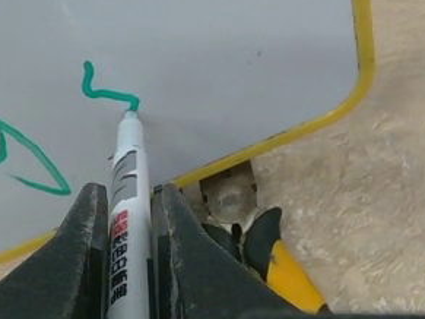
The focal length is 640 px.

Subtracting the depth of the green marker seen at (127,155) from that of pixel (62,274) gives -2.5in.
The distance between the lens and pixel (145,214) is 5.5in.
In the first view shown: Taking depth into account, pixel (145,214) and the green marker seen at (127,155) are 1.3in apart.
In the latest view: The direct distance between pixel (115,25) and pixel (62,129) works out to 1.6in.
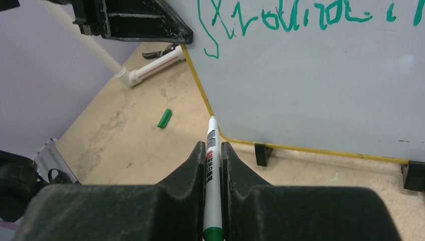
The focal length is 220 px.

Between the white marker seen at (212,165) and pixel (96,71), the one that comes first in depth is the white marker seen at (212,165).
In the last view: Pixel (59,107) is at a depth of 24.5in.
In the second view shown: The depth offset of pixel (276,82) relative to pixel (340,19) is 2.3in.
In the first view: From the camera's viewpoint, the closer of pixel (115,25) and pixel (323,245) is pixel (115,25).
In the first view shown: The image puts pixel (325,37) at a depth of 7.5in.
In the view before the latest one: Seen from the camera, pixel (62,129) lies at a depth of 7.5in.
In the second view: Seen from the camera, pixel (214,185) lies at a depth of 4.2in.
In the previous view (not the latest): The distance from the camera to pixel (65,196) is 8.4in.
